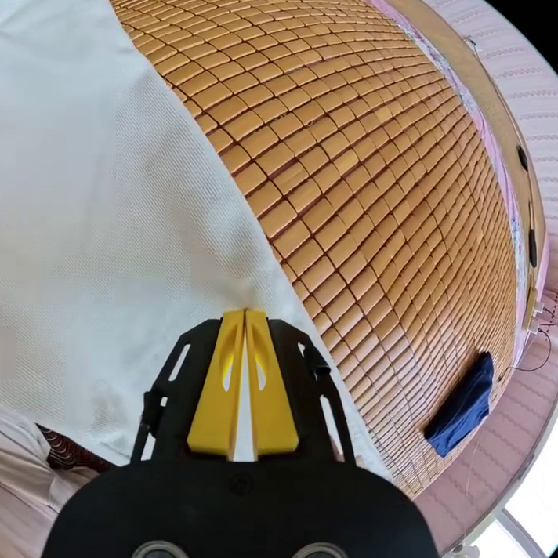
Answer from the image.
Prompt: Which is the more distant of the spot at x=404, y=356 and the spot at x=339, y=164?
A) the spot at x=339, y=164
B) the spot at x=404, y=356
Response: B) the spot at x=404, y=356

Prompt: Is the camera more than 10 cm away from the spot at x=378, y=299?
A) No
B) Yes
Response: B) Yes

Prompt: What's the camera's distance to the spot at x=262, y=198?
A) 47.1 cm
B) 94.4 cm
C) 23.5 cm
Response: C) 23.5 cm

